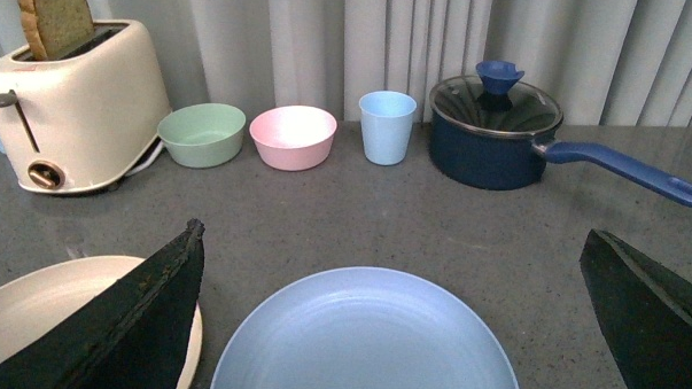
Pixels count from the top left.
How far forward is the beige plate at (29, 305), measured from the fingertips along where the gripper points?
7.6 in.
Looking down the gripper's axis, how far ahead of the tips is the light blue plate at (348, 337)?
6.9 in.
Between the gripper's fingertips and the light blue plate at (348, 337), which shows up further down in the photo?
The light blue plate at (348, 337).
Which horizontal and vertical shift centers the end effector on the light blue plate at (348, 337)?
Left by 0.5 in and down by 10.7 in.
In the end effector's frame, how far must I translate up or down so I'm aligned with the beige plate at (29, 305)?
Down by 10.1 in.
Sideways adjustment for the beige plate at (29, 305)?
Left by 11.5 in.
